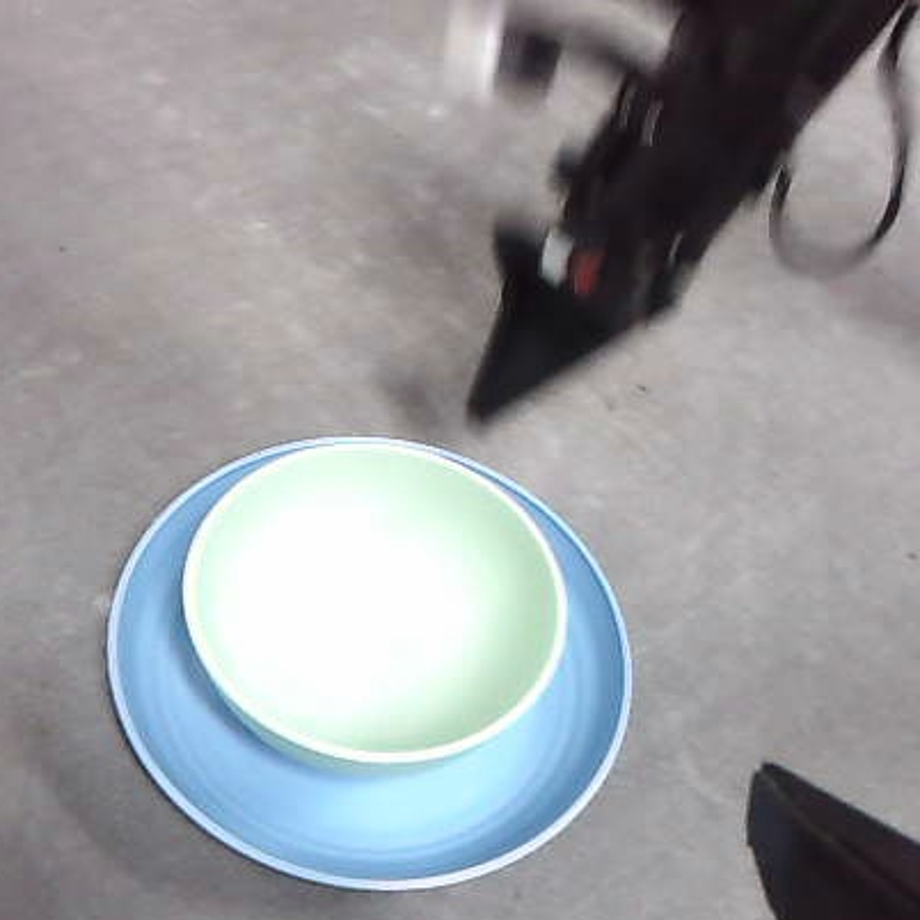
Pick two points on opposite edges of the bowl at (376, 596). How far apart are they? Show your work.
Actual size ~ 14.3 cm
Edges: (184, 604), (566, 604)
Size in the image = 566 - 184 = 382 px
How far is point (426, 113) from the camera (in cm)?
67.0
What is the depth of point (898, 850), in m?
0.098
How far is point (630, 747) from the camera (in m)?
0.413
